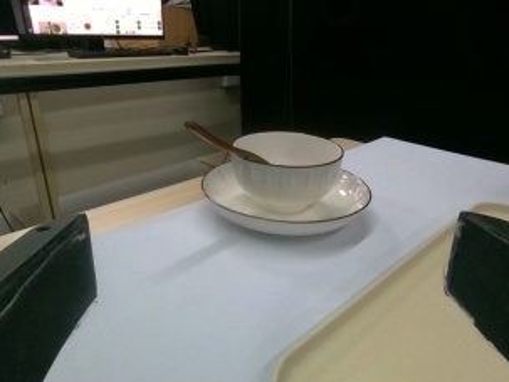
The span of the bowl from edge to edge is 10.3 cm.
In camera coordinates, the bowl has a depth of 33.7 cm.
